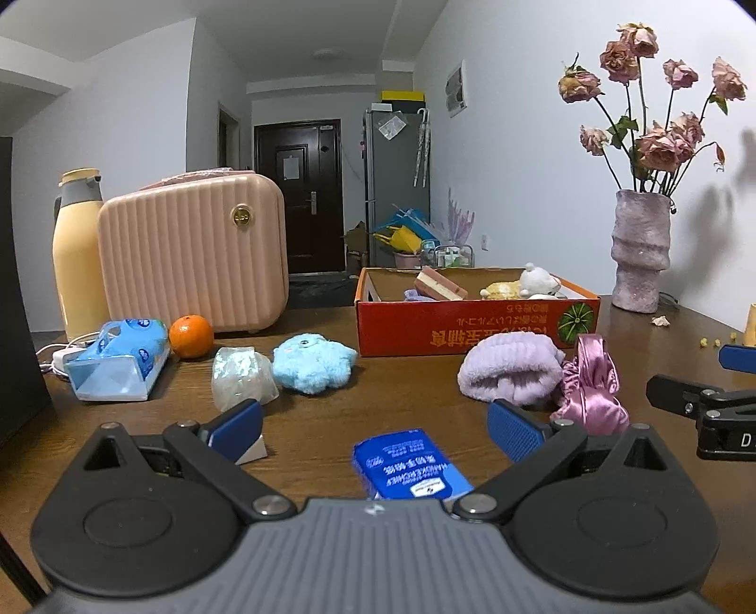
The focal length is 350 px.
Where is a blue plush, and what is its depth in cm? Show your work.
Pixel: (311, 363)
Opposite edges: (273, 352), (350, 375)
Span in the image = √((350 - 273)² + (375 - 352)²) = 80 px
Actual span ≈ 8.4 cm
Distance from the camera = focal length · actual span / span in the image = 350 · 8.4 / 80 = 36.8 cm
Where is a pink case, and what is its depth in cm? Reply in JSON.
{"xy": [179, 250], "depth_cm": 44.4}
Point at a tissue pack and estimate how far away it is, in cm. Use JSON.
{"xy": [395, 465], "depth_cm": 20.7}
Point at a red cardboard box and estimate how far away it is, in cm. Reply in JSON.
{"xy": [392, 327], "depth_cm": 41.6}
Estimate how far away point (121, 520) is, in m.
0.044
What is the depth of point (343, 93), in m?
4.084
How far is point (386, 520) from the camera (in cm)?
5.5
